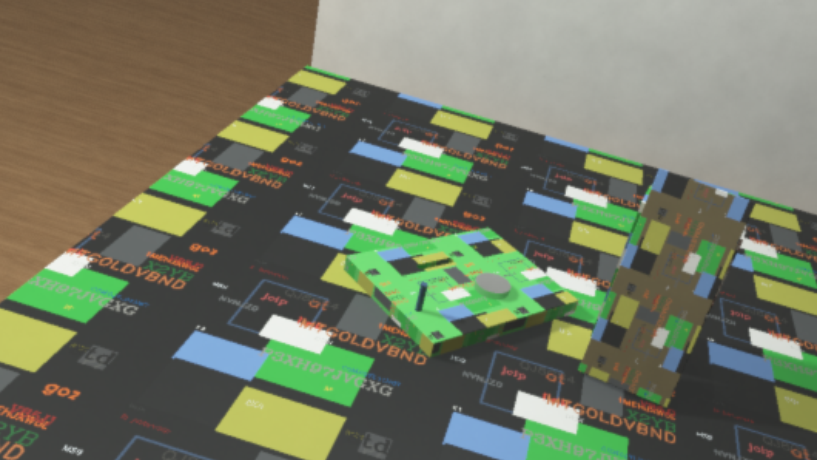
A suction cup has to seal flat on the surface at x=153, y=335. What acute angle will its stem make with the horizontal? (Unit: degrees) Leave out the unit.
90

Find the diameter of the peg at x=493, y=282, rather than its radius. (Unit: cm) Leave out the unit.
3

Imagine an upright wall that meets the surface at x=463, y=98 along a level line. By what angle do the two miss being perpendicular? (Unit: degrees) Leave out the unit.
90

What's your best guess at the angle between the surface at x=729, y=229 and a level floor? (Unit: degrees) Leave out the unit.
69

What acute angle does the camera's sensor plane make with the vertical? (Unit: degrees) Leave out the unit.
29

